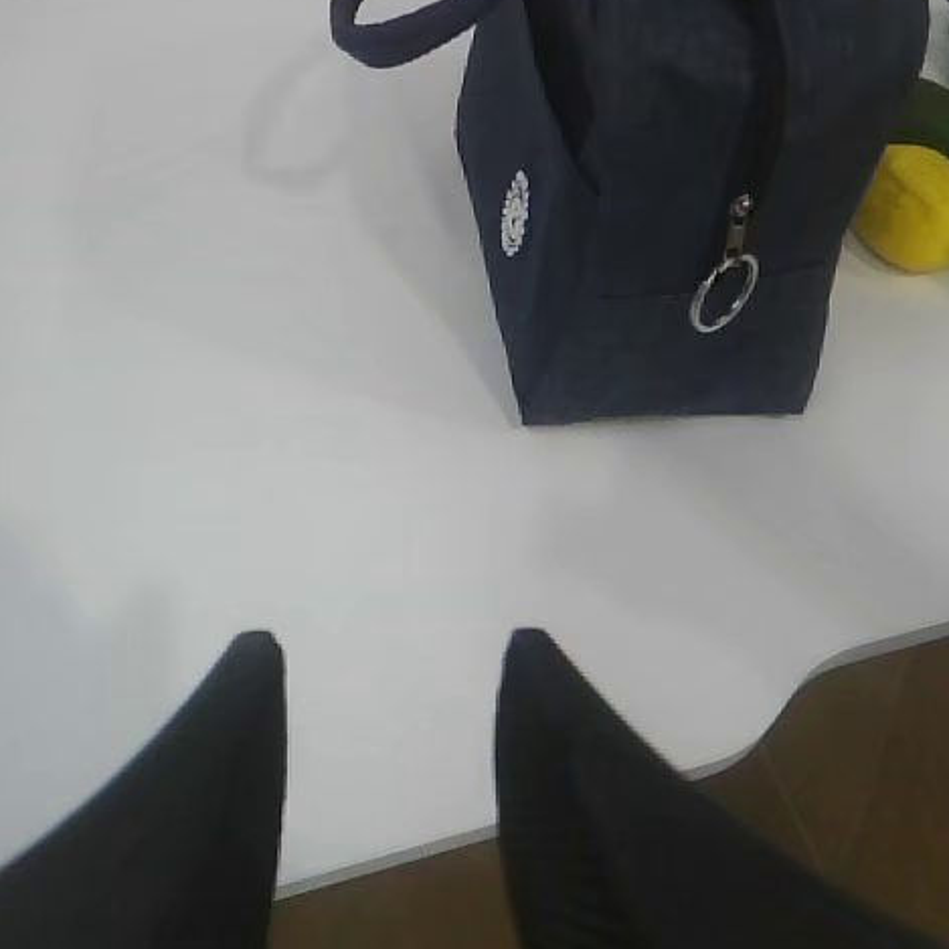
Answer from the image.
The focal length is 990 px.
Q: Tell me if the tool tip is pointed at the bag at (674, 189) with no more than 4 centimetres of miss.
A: no
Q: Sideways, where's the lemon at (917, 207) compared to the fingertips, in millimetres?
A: Around 240 millimetres right.
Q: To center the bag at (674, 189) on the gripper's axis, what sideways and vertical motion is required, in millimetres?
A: You'd move 93 millimetres right and 36 millimetres up.
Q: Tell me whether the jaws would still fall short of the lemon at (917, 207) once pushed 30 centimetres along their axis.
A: yes
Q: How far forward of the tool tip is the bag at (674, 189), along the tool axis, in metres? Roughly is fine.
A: About 0.23 metres, forward only.
